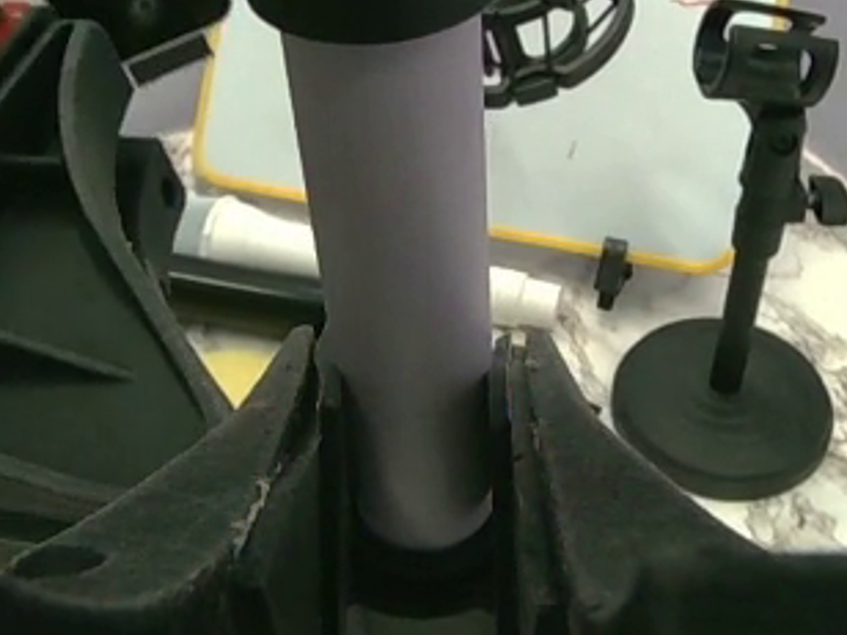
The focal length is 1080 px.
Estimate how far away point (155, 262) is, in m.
0.240
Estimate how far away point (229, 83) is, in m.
0.681
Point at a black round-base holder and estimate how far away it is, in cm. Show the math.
Position in the image: (749, 443)
Endpoints: (615, 388), (830, 434)
Size in the image = √((830 − 615)² + (434 − 388)²) = 220 px
True size ≈ 10.8 cm
Depth = focal length × true size / size in the image = 1080 × 10.8 / 220 = 53.0 cm
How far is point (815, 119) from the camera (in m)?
0.730
